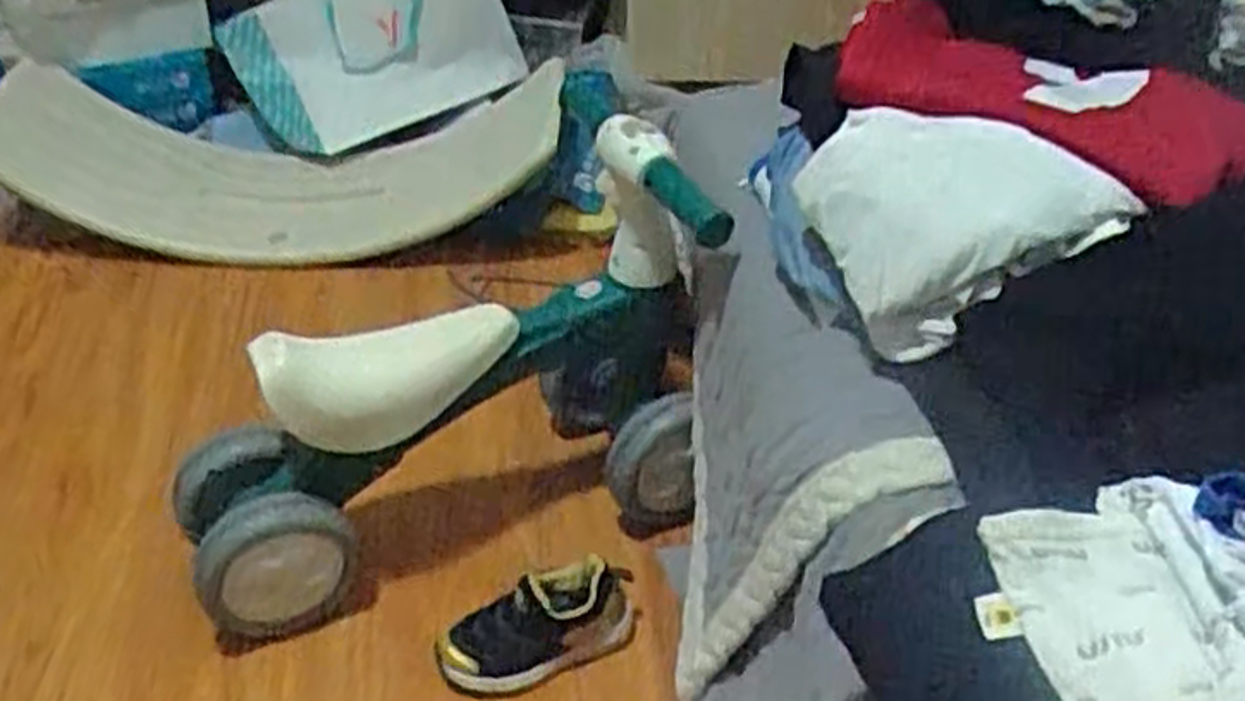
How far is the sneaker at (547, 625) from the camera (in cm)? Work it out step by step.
Edge pixels: (438, 667), (632, 578)
True size across the line of sight: about 19.8 cm
Size in pixels = sqrt((632 - 438)^2 + (667 - 578)^2) = 213 px
Focal length: about 1170 px
Distance = focal length * true size / size in pixels = 1170 * 19.8 / 213 = 108.8 cm
